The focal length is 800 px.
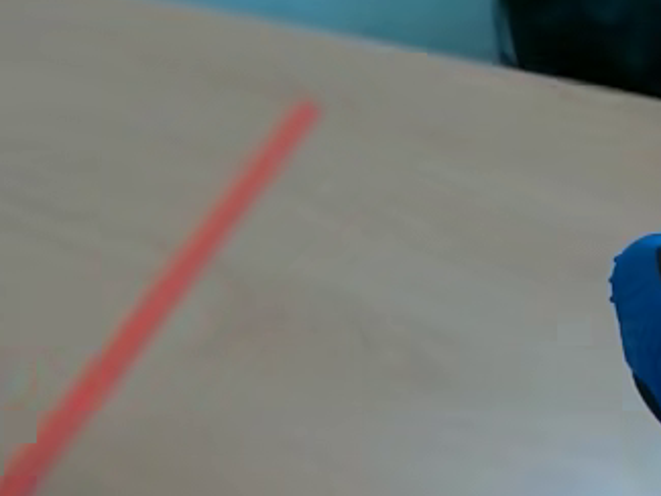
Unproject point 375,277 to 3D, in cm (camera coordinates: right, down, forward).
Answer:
(2.7, 1.7, 47.3)

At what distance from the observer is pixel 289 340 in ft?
1.459

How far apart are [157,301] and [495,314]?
0.195m

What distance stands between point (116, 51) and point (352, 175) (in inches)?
9.66

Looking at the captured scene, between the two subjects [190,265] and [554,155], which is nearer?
[190,265]

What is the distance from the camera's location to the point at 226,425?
40.9 centimetres

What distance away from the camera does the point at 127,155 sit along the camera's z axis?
1.837 feet

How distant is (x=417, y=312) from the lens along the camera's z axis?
453 millimetres

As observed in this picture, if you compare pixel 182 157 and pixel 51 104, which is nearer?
pixel 182 157

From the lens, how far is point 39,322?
1.512 ft

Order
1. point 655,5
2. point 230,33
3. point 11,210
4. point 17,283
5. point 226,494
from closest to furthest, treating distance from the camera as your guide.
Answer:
point 226,494
point 17,283
point 11,210
point 230,33
point 655,5

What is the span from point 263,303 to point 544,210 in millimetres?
189

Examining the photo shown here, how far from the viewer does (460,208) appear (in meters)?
0.509

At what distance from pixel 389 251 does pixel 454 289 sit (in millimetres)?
49

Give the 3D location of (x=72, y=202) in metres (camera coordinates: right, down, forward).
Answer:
(-0.168, -0.030, 0.528)

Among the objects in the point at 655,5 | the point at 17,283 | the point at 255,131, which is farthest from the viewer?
the point at 655,5

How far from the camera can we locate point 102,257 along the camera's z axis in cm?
49.3

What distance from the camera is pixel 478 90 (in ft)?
1.955

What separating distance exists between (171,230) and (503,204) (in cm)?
21.2

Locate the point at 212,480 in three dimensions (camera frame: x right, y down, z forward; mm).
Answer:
(-57, 113, 389)

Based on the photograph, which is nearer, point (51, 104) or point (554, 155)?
point (554, 155)

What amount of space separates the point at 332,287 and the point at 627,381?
0.565ft

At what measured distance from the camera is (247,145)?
22.13 inches
